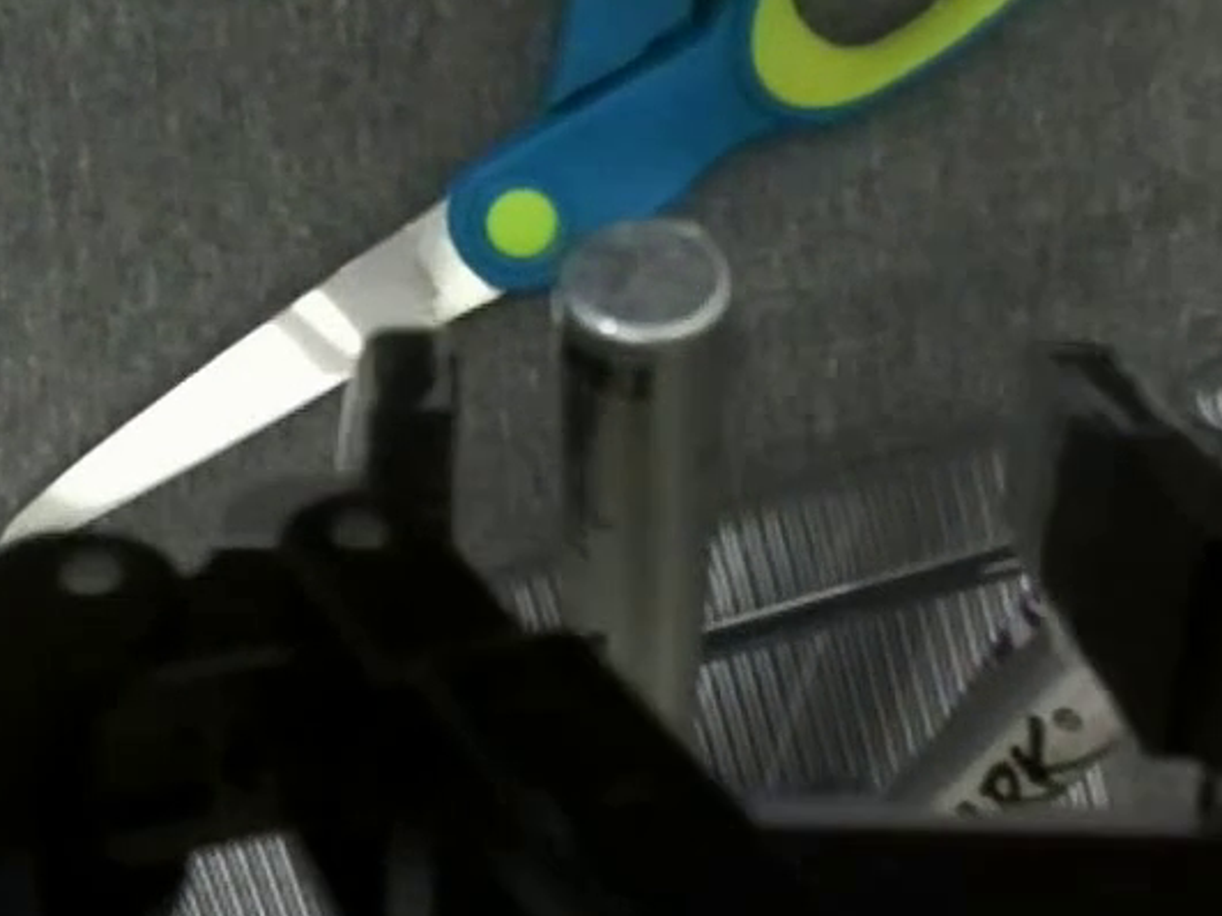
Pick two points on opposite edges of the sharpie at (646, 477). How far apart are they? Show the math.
Actual size ≈ 1.4 cm
Opposite edges: (563, 471), (712, 483)
Apparent size = √((712 - 563)² + (483 - 471)²) = 149 px
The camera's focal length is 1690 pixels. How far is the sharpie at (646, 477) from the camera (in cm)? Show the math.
Distance from the camera = focal length · actual size / apparent size = 1690 · 1.4 / 149 = 15.9 cm
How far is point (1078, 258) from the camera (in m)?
0.255
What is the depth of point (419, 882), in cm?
10.3
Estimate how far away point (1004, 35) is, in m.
0.246
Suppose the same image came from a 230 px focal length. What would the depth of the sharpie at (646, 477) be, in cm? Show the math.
Distance from the camera = focal length · actual size / apparent size = 230 · 1.4 / 149 = 2.2 cm
